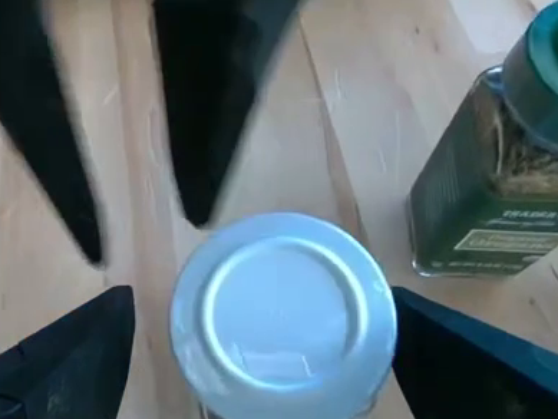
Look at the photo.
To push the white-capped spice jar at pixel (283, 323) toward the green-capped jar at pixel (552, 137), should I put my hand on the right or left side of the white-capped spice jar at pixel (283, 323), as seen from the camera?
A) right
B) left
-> B) left
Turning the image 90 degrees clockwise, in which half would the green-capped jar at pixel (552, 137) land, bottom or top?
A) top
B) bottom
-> B) bottom
